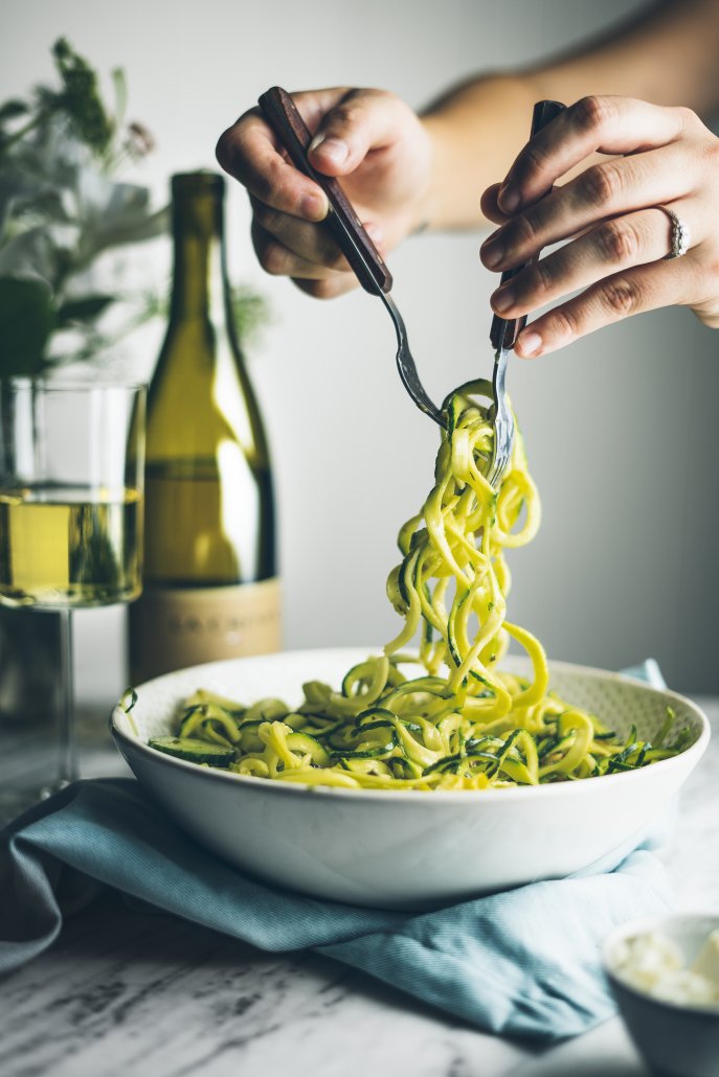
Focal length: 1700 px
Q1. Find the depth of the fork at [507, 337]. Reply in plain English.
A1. The fork at [507, 337] sits about 775 millimetres away.

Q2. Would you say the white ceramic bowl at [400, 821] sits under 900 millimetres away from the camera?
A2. Yes.

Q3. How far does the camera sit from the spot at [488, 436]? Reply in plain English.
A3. The spot at [488, 436] sits about 806 millimetres away.

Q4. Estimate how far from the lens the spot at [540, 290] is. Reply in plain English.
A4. Approximately 759 millimetres.

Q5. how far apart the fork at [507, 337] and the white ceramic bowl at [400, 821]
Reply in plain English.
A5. That's roughly 234 millimetres.

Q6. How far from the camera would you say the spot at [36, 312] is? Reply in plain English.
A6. Depth: 1016 millimetres.

